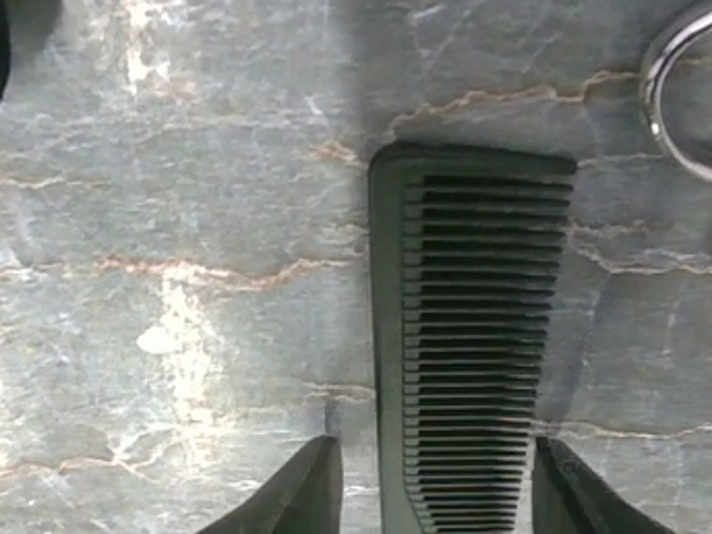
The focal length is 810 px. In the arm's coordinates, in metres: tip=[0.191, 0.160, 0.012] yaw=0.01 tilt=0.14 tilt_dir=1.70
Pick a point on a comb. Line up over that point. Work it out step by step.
Comb: pixel (462, 363)
Going straight down, the gripper lands at: (437, 444)
Gap right in the picture: about 0.004 m
Gap up in the picture: about 0.021 m
Picture right, in the arm's axes = (cos(yaw), sin(yaw)) = (cos(0.01), sin(0.01)) = (1.000, 0.010)
Picture up, in the arm's axes = (-sin(yaw), cos(yaw)) = (-0.010, 1.000)
Move = gap right * picture right + gap up * picture up = 0.004 * (1.000, 0.010) + 0.021 * (-0.010, 1.000) = (0.004, 0.021) m
Target = tip + move = (0.191, 0.160) + (0.004, 0.021) = (0.195, 0.181) m
Distance to move = sqrt(0.004^2 + 0.021^2) = 0.021 m
Lined up to begin with (within 0.02 m)? 0.021 >= 0.02, so no
